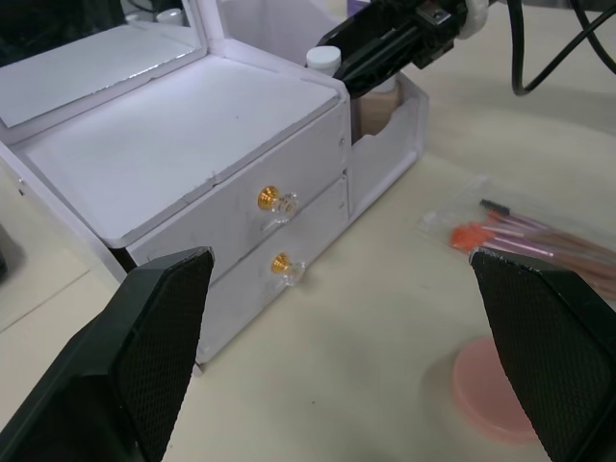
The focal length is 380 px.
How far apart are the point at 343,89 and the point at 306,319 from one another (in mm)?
153

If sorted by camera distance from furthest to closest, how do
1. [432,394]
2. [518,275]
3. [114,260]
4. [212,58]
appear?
1. [212,58]
2. [432,394]
3. [114,260]
4. [518,275]

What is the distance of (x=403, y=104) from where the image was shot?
0.320 m

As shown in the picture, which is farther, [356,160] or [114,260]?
[356,160]

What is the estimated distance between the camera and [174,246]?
0.570ft

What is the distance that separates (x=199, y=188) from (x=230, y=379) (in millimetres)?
129

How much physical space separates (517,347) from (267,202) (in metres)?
0.152

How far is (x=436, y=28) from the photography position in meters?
0.229

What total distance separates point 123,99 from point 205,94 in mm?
59

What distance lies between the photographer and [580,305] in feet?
0.212

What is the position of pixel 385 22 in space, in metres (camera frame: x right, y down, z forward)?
(0.055, -0.141, 0.258)

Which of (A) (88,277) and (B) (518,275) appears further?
(A) (88,277)

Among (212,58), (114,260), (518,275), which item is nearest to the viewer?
(518,275)

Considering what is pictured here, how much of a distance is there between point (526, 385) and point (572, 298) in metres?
0.022

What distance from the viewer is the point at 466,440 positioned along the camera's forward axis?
19.7 centimetres

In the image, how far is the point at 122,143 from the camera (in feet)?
0.718

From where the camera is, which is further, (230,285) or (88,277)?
(88,277)

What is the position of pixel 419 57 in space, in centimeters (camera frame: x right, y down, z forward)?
(7.5, -11.4, 25.0)

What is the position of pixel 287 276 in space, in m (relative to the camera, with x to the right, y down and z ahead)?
(-0.013, 0.033, 0.259)

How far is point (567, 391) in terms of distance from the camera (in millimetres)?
65

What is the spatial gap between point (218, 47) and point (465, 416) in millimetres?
294

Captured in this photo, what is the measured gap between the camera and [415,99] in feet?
1.043

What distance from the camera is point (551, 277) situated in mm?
72
